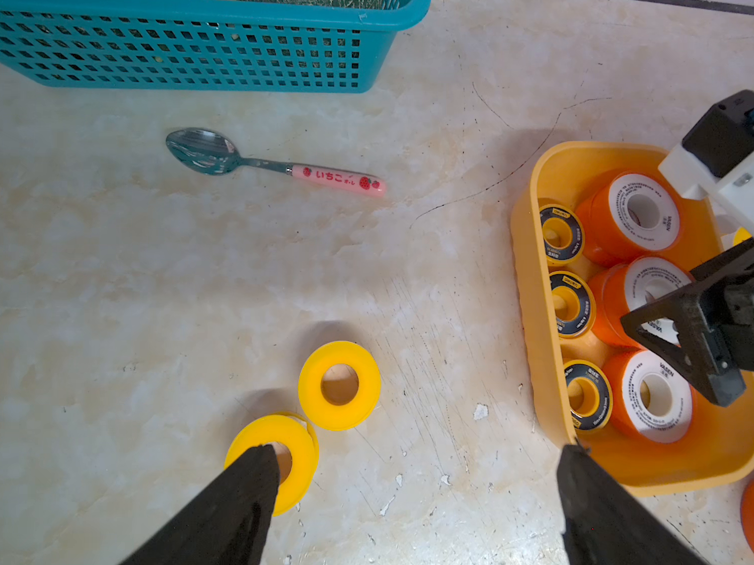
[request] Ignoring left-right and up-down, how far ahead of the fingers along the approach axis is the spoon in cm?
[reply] 22.2cm.
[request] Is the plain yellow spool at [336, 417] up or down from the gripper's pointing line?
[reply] Down.
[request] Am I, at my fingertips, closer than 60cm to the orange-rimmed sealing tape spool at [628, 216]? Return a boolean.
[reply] True
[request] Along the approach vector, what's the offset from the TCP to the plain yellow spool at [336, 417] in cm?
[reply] 10.3cm.
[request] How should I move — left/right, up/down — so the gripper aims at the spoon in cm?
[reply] 16.5cm left / 5.1cm up.
